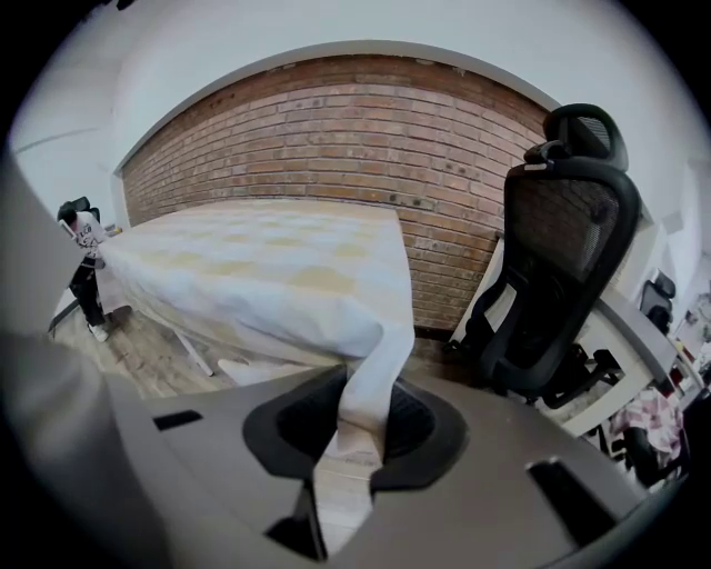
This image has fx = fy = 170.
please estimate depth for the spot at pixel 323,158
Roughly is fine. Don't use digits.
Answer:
Sixty-four centimetres
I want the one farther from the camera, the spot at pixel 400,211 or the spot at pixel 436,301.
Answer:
The spot at pixel 436,301
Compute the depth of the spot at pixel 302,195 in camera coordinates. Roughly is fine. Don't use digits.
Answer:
Seventy-four centimetres
